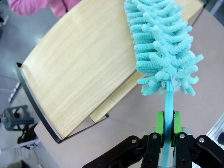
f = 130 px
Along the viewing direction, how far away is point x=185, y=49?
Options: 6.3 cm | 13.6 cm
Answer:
13.6 cm
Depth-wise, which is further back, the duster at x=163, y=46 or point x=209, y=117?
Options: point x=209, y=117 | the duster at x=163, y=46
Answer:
point x=209, y=117
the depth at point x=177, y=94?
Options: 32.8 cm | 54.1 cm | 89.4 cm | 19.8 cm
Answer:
54.1 cm
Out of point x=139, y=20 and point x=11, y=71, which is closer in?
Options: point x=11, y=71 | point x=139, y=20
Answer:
point x=139, y=20
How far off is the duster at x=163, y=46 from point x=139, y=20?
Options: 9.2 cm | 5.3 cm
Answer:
5.3 cm
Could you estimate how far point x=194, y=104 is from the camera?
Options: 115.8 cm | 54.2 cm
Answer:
54.2 cm
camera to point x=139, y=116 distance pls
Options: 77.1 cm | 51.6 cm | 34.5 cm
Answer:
51.6 cm
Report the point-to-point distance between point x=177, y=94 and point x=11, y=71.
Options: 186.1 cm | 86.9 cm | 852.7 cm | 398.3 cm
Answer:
186.1 cm
